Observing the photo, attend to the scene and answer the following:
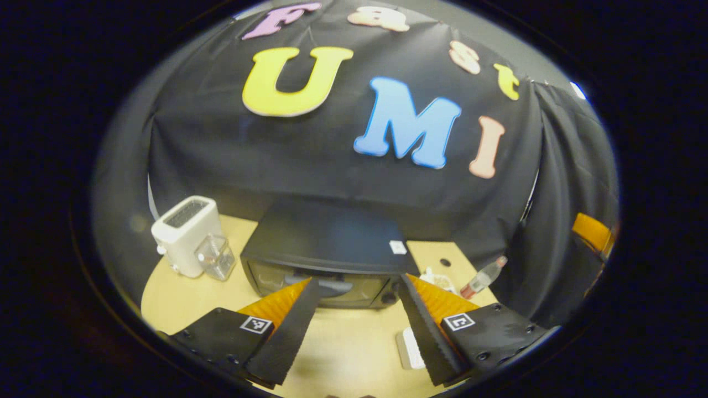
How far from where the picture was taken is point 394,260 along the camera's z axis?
309 millimetres

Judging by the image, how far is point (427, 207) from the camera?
603mm

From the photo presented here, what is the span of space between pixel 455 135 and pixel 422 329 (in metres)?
0.575

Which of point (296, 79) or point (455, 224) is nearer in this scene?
point (296, 79)

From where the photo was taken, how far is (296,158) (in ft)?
1.655

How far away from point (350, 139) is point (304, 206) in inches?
9.91

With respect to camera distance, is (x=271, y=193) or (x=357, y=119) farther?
(x=271, y=193)

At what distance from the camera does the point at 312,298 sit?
0.122m

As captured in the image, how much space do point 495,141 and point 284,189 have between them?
2.500 feet

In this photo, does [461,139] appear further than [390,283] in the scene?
Yes

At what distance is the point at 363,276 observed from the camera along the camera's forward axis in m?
0.268

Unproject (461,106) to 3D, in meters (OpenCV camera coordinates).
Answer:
(0.339, -0.346, 0.400)

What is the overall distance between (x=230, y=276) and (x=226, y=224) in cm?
26.1

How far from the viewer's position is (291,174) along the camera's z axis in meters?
0.531

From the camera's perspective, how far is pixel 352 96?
41.5cm

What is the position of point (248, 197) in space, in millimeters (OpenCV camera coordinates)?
(-384, -25, 558)

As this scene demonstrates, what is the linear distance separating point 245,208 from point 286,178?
22.8cm

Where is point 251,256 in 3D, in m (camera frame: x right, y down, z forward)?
(-0.167, 0.099, 0.242)

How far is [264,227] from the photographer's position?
0.319 m

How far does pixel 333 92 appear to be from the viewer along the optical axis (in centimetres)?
40.6

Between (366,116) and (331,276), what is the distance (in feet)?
1.508

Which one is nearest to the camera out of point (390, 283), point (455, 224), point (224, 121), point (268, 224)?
point (390, 283)

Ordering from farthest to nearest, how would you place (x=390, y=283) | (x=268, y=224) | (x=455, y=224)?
1. (x=455, y=224)
2. (x=268, y=224)
3. (x=390, y=283)
